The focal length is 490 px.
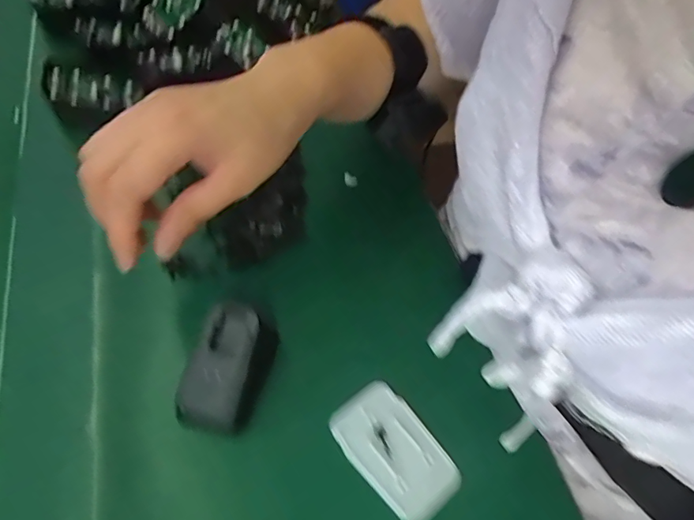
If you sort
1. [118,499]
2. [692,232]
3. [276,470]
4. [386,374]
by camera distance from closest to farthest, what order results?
[692,232], [118,499], [276,470], [386,374]

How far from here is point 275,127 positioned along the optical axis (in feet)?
0.866

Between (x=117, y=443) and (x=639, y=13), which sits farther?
(x=117, y=443)

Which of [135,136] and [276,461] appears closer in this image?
[135,136]

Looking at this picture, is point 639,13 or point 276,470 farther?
point 276,470

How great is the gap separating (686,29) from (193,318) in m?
0.297

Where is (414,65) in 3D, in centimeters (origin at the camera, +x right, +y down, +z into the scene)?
(4.7, -13.6, 33.7)

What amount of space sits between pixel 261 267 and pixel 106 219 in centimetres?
12.3

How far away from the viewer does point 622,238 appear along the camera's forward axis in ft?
0.549

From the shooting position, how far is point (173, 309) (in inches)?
12.73

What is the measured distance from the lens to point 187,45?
1.385 feet

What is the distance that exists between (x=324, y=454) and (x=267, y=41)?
0.349 metres

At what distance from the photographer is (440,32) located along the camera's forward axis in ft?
1.087

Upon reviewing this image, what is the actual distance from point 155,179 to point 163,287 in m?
0.108

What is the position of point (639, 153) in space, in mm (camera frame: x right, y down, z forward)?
(102, -37, 167)

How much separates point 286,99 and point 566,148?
0.150 metres

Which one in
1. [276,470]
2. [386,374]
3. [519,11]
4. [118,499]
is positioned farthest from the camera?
[386,374]

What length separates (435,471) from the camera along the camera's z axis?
10.54 inches

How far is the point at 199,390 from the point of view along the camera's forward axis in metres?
0.269

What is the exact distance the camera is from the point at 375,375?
0.373 metres

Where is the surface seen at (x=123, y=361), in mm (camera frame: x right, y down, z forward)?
(-137, 63, 302)

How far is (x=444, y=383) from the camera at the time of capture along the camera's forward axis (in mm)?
368

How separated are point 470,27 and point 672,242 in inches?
8.36
